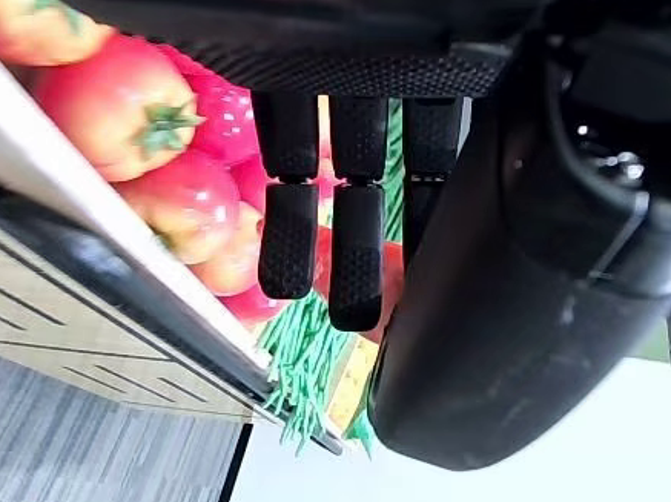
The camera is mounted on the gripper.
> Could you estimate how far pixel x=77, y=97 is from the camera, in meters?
Somewhere near 0.223 m.
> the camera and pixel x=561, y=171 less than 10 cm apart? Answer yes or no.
Yes
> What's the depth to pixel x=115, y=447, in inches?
Approximately 50.3 in.
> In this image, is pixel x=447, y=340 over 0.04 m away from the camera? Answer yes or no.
Yes
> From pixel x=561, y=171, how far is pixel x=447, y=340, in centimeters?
Roughly 3.0 cm.
